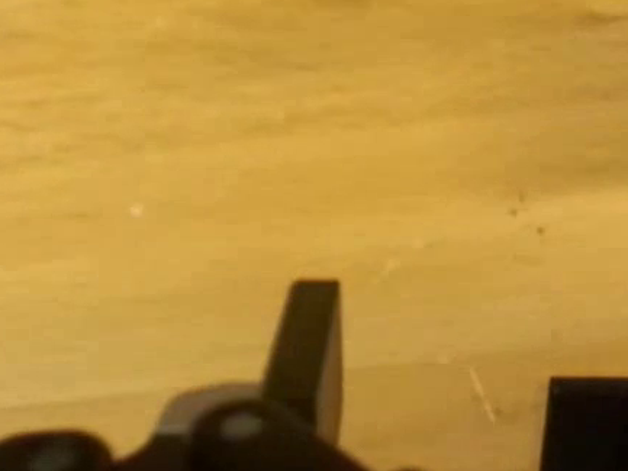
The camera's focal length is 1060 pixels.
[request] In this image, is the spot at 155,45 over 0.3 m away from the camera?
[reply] No
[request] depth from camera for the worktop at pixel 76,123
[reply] 0.208 m
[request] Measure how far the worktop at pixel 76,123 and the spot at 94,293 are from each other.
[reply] 0.040 m
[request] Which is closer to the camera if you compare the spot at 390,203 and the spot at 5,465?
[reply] The spot at 5,465
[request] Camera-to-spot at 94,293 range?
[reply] 0.229 m
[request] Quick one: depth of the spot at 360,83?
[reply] 0.199 m
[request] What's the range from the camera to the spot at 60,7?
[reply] 0.195 m
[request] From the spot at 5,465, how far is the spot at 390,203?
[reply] 0.116 m
